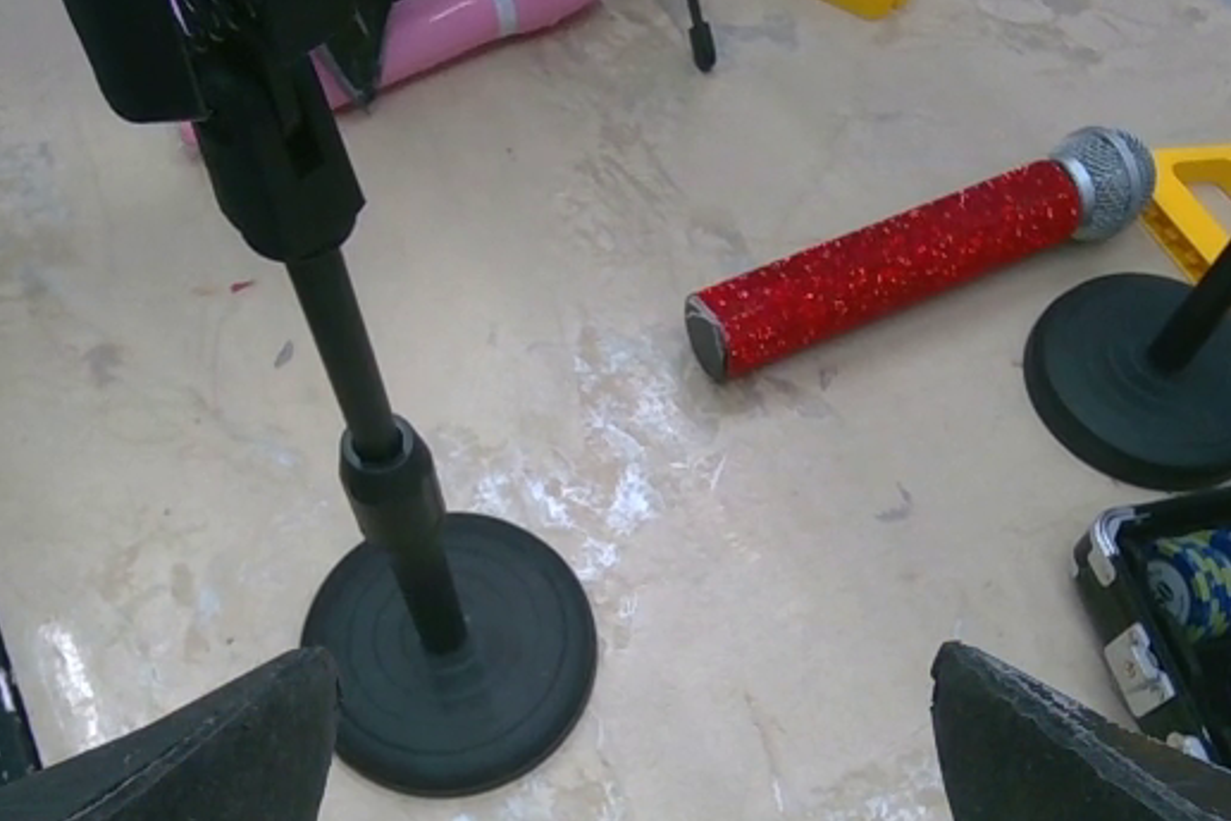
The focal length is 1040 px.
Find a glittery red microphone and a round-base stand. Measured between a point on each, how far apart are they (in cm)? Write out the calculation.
Glittery red microphone: at (800, 301), depth ≈ 43.4 cm
Round-base stand: at (1172, 428), depth ≈ 43.4 cm
Gap across the image ≈ 16.6 cm
Depth gap = 43.4 - 43.4 = 0.0 cm
Total distance = √(gap across the image² + depth gap²) = √(16.6² + 0.0²) = 16.6 cm
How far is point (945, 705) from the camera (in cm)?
14.2
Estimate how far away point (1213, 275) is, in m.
0.399
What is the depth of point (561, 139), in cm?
51.8
